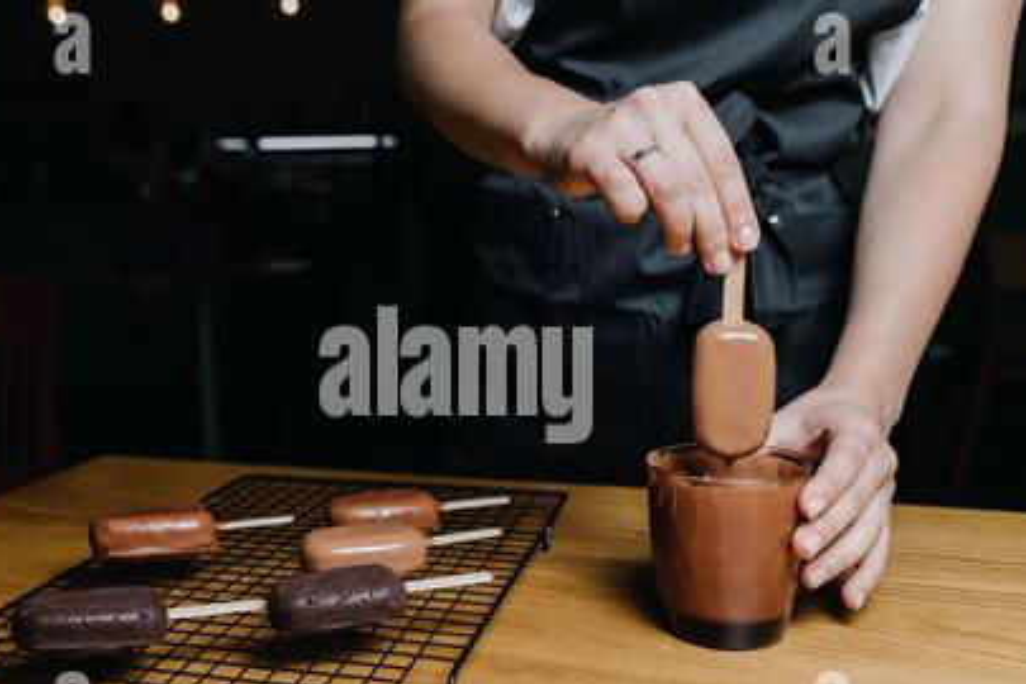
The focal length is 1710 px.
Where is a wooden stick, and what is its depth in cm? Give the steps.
Position in the image: (216, 609)
Edges: (168, 614), (264, 604)
Span in the image = √((264 - 168)² + (614 - 604)²) = 97 px
True span ≈ 5.0 cm
Depth = focal length · true span / span in the image = 1710 · 5.0 / 97 = 88.1 cm
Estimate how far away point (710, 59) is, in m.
1.17
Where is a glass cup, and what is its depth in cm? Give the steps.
Position in the image: (725, 543)
Edges: (718, 457), (730, 649)
Span in the image = √((730 - 718)² + (649 - 457)²) = 192 px
True span ≈ 9.8 cm
Depth = focal length · true span / span in the image = 1710 · 9.8 / 192 = 87.3 cm
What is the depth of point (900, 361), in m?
1.08
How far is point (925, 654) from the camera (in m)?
0.87
